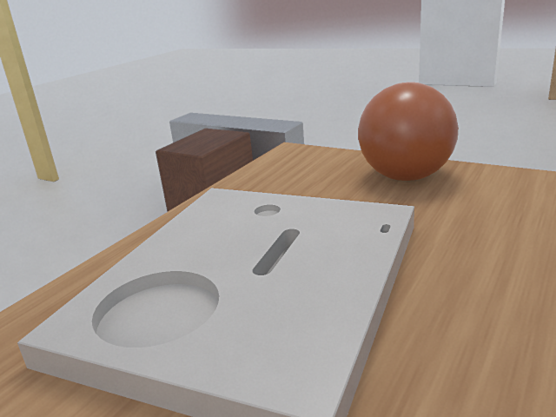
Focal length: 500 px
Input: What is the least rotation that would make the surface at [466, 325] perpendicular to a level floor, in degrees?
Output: 90
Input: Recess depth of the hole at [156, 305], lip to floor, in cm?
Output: 0.8
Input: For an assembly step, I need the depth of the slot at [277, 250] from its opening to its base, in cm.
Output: 1.1
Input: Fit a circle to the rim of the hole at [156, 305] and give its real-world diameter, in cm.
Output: 5.5
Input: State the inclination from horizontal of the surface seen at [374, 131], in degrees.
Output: 76
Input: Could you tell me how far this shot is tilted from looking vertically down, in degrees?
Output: 65
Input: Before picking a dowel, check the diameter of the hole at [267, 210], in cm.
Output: 1.6
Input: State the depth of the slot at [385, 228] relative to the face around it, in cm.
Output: 0.4
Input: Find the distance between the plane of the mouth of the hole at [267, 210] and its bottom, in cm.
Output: 0.4
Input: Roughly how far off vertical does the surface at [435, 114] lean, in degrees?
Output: 33
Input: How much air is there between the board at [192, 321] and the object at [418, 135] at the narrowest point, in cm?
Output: 4.4
